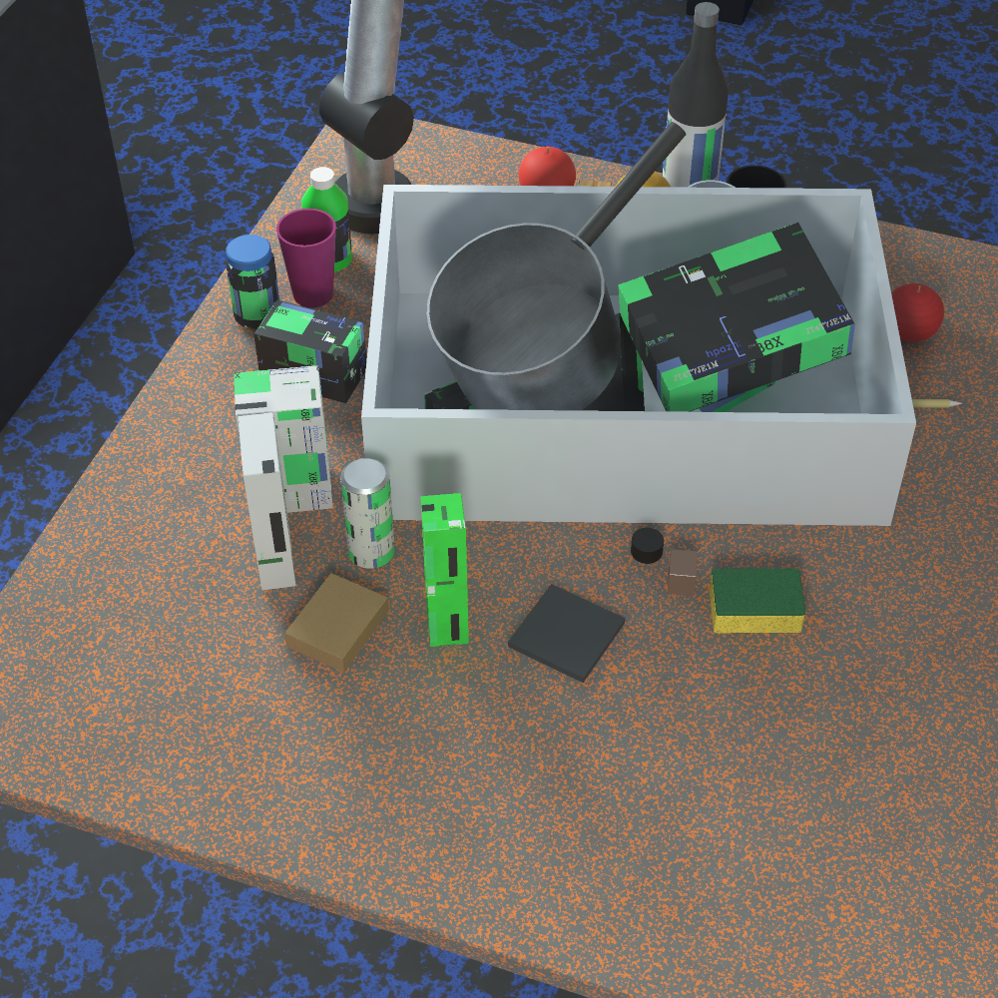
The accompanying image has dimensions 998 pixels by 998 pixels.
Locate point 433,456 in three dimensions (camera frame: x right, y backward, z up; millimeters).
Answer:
(-73, -1961, 47)

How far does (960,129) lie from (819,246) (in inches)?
76.68

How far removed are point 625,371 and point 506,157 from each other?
0.57 m

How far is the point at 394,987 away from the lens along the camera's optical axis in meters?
2.62

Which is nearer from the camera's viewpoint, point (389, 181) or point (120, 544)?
point (120, 544)

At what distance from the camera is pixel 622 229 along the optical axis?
87.02 inches

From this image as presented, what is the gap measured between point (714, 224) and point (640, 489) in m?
0.41

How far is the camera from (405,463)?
1970 mm

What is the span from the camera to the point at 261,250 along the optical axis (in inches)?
85.99

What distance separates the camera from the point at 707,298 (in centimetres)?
201.6

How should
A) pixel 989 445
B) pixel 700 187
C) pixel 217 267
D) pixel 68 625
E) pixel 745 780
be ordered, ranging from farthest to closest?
pixel 217 267 > pixel 700 187 > pixel 989 445 > pixel 68 625 > pixel 745 780

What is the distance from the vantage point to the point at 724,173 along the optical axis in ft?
12.76

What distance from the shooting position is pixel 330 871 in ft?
5.71

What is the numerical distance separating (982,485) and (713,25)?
0.66 meters

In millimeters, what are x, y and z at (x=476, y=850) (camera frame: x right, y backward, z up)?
(-22, -1755, -349)

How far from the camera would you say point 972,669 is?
190.0cm

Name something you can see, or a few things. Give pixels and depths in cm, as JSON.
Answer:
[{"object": "cup", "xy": [308, 254], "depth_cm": 220.4}, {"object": "pen", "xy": [933, 403], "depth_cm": 215.4}]

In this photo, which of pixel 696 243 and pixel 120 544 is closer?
pixel 120 544
